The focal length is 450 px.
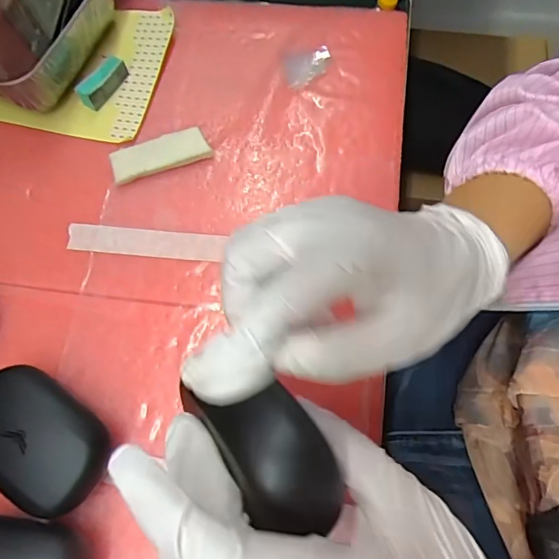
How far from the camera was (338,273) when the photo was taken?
16.3 cm

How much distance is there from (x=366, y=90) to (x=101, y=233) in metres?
0.225

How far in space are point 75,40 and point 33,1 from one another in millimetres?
35

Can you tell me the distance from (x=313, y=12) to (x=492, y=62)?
0.411 metres

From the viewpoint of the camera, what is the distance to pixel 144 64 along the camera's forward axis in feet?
1.155

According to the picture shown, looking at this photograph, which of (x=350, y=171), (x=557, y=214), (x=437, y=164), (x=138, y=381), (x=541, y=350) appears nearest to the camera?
(x=541, y=350)

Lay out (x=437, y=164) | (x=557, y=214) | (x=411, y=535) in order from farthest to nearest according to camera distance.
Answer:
1. (x=437, y=164)
2. (x=557, y=214)
3. (x=411, y=535)

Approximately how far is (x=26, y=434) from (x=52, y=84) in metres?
0.234

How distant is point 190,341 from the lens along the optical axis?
0.943ft

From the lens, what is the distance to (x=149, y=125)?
339 mm

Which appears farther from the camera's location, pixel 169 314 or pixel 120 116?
pixel 120 116

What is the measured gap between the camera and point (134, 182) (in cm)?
32.1

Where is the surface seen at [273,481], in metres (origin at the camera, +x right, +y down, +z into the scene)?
(-0.002, 0.067, 0.151)

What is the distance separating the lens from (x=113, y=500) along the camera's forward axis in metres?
0.262

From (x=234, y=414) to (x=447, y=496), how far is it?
0.214 m

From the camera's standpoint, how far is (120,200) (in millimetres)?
317

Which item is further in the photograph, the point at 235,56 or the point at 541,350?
the point at 235,56

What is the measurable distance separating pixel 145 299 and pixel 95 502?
0.123m

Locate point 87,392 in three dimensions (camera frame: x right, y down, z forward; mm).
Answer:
(-119, 70, 280)

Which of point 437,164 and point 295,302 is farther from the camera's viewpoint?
point 437,164

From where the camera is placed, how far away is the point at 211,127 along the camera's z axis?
0.338 meters

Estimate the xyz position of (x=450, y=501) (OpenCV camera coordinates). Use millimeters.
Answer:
(114, 147, 301)

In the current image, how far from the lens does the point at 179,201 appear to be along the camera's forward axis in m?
0.318
